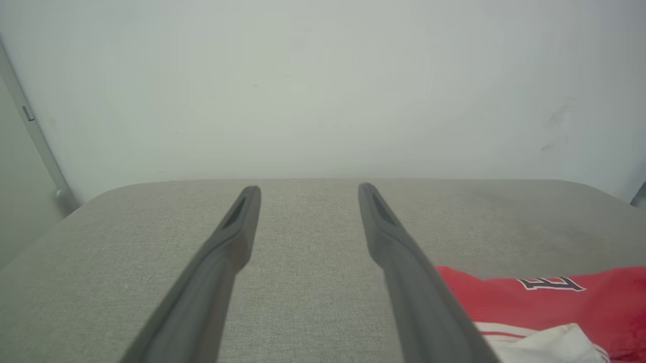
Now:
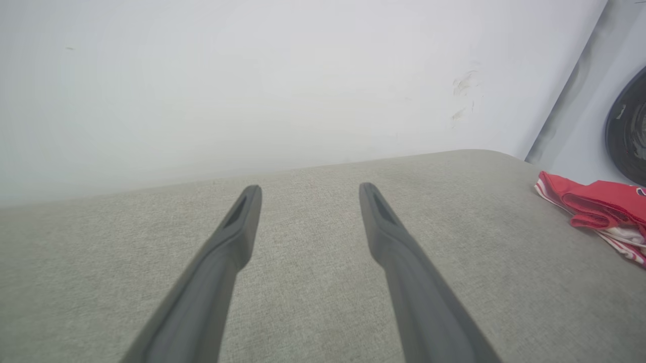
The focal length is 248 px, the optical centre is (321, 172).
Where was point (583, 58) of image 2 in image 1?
out of view
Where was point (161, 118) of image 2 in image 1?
[298, 133]
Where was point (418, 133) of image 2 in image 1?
[503, 161]
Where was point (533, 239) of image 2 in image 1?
[592, 253]
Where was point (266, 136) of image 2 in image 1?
[367, 152]
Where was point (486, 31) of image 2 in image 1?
[582, 70]
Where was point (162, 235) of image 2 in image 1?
[315, 205]
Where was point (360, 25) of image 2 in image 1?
[455, 69]
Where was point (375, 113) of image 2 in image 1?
[462, 139]
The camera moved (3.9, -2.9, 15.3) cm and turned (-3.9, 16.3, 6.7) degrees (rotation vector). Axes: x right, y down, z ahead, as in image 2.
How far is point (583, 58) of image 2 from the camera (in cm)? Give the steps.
Match in image 1: out of view, so can't triangulate
Depth by eye: about 79.2 cm
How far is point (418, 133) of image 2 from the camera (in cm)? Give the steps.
Match in image 1: (503, 161)
Lens distortion: small
Without the rotation = (503, 161) rotated by (3.9, -16.3, -6.7) degrees = (409, 132)
Shift in x = 409 - 418 = -9 px, too small to triangulate
Depth by eye: about 70.5 cm
